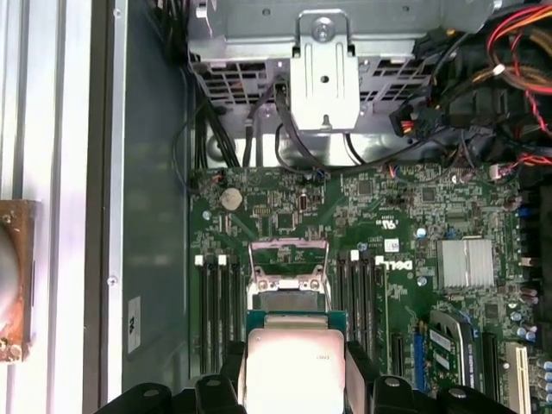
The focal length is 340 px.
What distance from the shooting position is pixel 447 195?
1.026 feet

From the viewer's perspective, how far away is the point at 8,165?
1.136 feet

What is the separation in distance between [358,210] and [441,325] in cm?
11.7

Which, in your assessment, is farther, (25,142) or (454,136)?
(25,142)

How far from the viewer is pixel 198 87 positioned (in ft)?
1.05

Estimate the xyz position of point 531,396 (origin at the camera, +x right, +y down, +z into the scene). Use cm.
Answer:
(22.5, 16.3, 29.7)

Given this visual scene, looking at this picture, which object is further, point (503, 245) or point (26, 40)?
point (26, 40)

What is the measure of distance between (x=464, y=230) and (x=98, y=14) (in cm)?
32.0

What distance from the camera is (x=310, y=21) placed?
24.1 centimetres

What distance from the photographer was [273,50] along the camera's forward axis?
244 mm

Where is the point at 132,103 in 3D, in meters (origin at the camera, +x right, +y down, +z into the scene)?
(-0.082, -0.062, 0.194)

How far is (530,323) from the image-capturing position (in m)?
0.30

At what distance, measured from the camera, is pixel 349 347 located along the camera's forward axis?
145 mm

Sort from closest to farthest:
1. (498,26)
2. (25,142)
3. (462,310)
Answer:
1. (498,26)
2. (462,310)
3. (25,142)

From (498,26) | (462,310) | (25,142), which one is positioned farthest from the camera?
(25,142)

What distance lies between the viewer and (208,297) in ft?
1.01

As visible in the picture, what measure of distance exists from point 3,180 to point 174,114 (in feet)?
0.69

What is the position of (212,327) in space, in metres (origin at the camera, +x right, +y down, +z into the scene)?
(-0.057, 0.105, 0.306)

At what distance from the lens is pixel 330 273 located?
30.9cm

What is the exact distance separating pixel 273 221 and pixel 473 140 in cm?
19.2

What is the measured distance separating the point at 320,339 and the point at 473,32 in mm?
196

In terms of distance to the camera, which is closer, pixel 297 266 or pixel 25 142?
pixel 297 266

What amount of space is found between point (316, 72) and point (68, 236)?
0.29 meters
